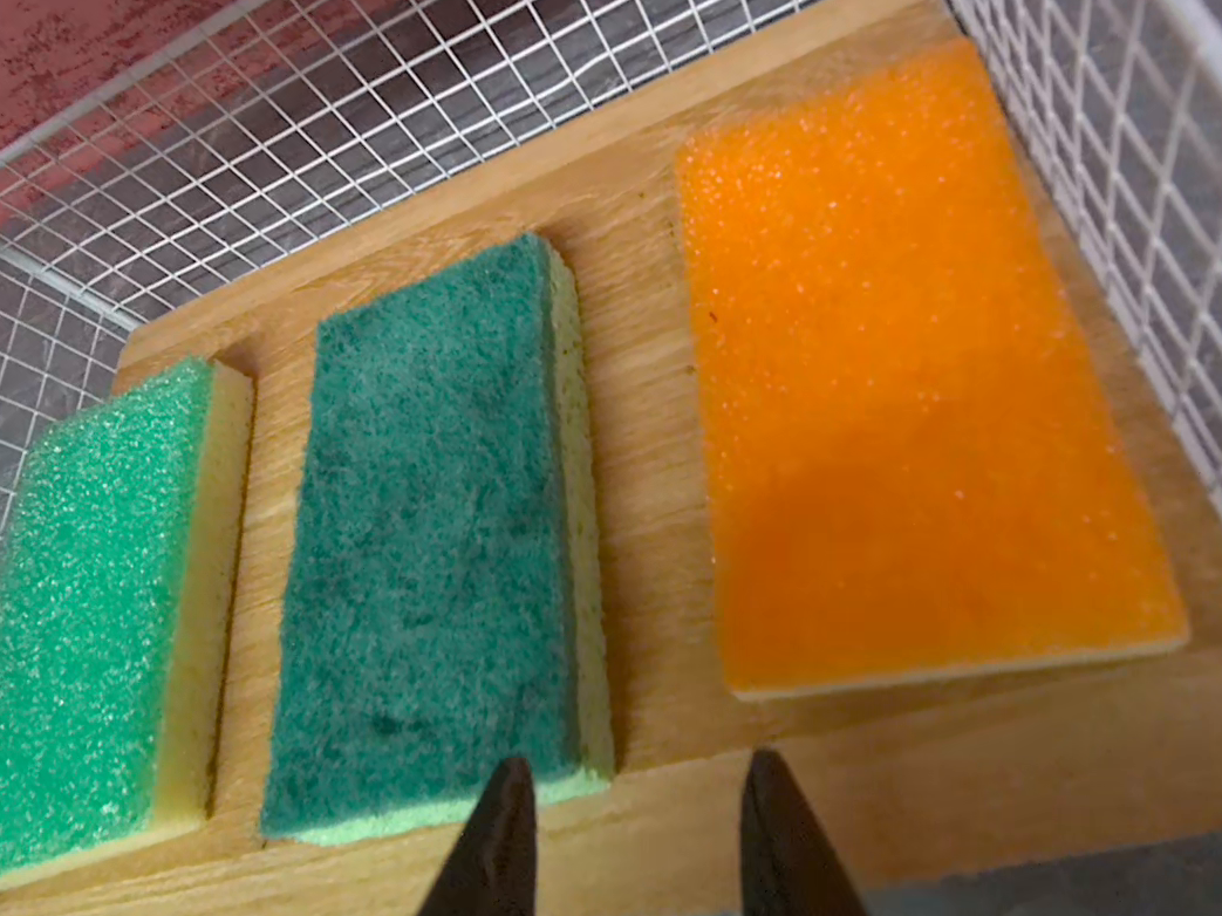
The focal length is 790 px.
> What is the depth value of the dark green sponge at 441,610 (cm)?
15.7 cm
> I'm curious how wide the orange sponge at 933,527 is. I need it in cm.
6.6 cm
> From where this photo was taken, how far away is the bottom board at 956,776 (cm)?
12.8 cm
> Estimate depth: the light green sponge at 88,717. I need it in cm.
18.7 cm
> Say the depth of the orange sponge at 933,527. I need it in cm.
12.7 cm
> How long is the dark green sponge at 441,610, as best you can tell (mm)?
114 mm
